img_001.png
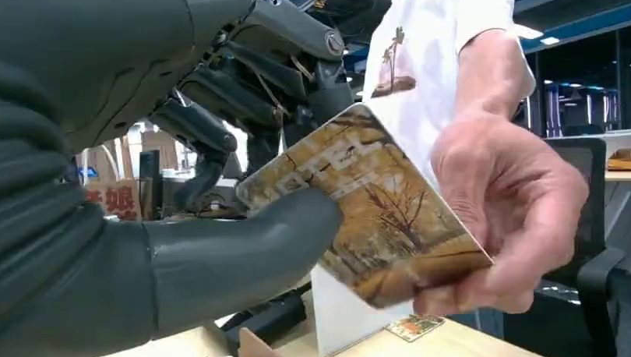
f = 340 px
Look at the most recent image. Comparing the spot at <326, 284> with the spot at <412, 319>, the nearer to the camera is the spot at <326, 284>.
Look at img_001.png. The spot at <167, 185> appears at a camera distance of 1.171 m.
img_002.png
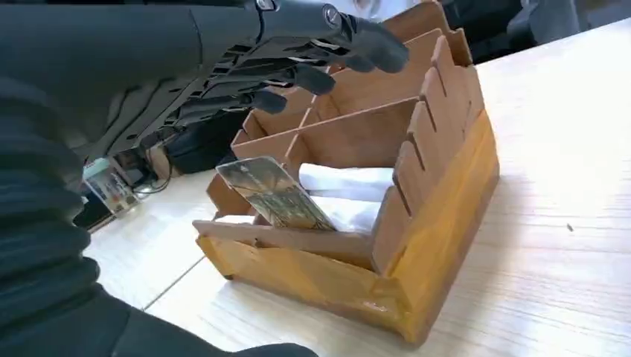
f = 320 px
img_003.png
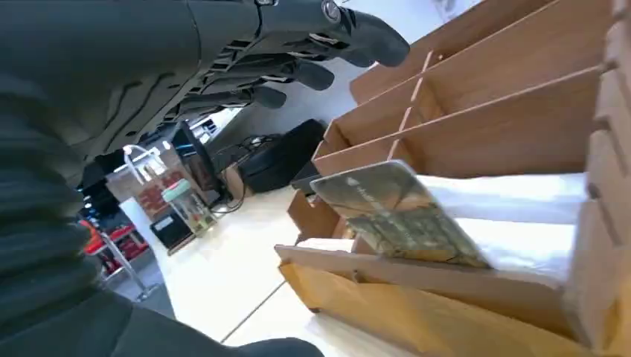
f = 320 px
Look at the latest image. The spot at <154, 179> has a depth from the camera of 1.320 m.
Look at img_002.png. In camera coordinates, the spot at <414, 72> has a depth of 0.209 m.
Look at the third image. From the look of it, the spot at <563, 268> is 0.102 m from the camera.
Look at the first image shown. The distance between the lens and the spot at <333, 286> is 0.451 m.
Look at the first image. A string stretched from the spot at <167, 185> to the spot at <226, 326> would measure 0.800 m.
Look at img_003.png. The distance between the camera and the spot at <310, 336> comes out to 0.235 m.
